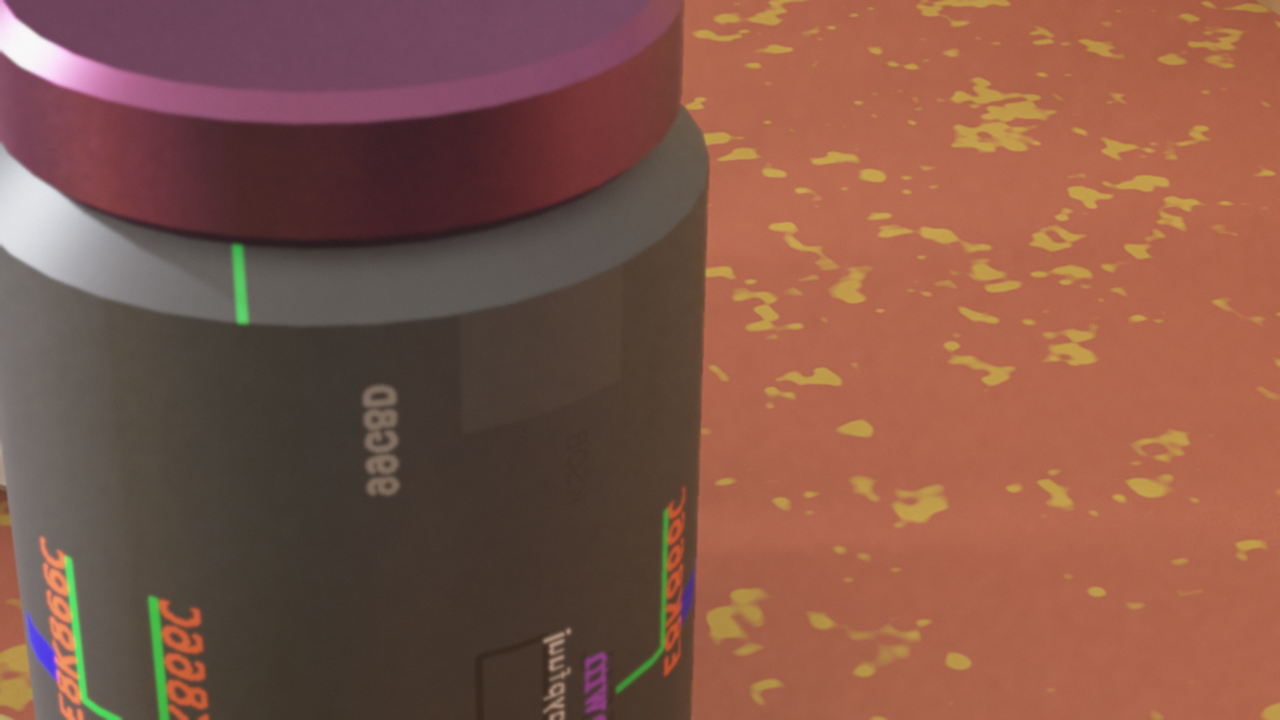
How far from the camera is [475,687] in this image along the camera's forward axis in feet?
0.797

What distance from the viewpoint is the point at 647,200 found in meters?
0.238

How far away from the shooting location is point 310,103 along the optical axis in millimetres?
214

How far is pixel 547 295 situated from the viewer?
0.226 metres

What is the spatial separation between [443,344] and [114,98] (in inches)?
1.40

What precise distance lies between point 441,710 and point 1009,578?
0.177 meters

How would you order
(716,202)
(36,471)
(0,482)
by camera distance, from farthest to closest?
(716,202) → (0,482) → (36,471)

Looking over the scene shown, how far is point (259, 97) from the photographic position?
21.5 centimetres

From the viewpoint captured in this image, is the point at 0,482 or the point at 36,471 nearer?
the point at 36,471

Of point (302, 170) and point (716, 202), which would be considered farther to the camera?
point (716, 202)

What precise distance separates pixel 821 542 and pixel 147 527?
0.625 ft

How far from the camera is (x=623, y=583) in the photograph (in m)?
0.250

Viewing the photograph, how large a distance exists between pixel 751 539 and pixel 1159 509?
0.228 ft

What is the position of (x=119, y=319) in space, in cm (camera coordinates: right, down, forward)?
(-4.7, -0.4, 22.4)

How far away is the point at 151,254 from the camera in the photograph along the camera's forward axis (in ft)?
0.735

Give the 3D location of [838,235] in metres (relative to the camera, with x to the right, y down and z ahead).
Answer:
(0.040, -0.025, 0.508)

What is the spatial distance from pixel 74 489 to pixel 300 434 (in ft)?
0.089

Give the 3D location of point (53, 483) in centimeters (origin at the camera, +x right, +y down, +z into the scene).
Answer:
(-5.6, 1.2, 24.1)

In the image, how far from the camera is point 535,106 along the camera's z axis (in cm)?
22.1

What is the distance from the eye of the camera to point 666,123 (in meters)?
0.239

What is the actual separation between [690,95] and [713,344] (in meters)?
0.117

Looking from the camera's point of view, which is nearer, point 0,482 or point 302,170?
point 302,170

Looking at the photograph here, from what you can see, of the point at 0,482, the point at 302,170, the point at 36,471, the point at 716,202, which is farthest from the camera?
the point at 716,202
